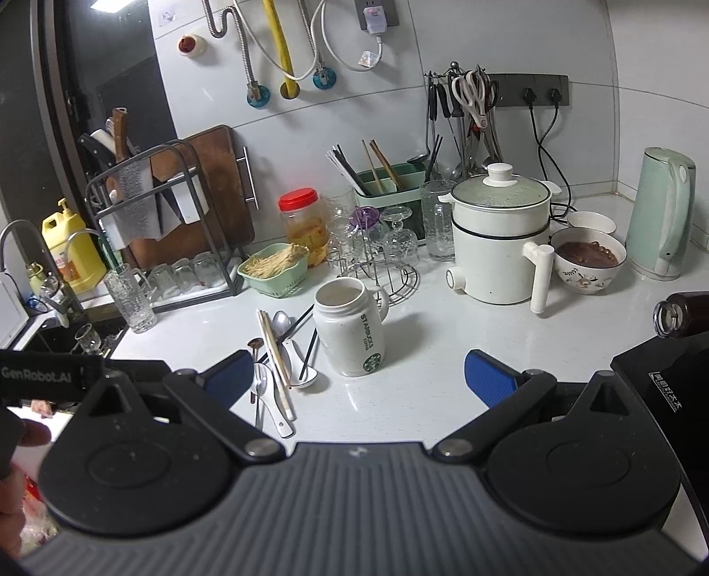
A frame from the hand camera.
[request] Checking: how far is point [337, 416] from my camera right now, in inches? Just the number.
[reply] 15.7
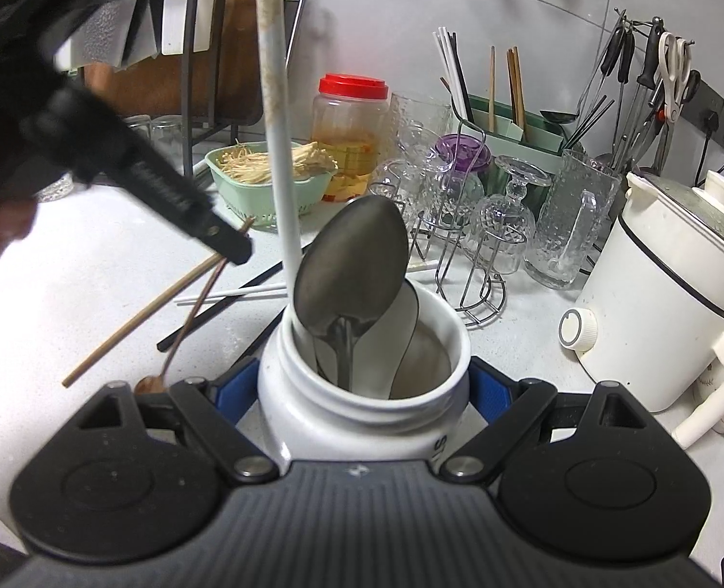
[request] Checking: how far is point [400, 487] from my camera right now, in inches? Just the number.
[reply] 2.0
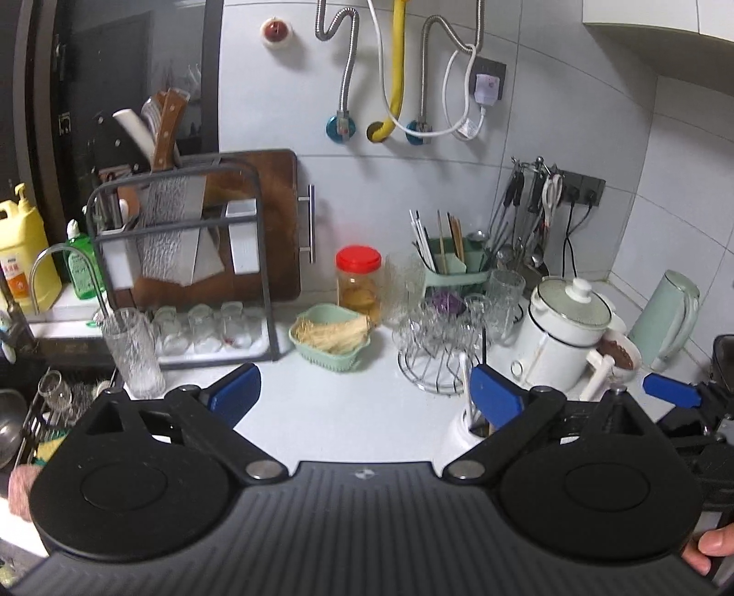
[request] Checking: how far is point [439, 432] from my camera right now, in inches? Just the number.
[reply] 20.8
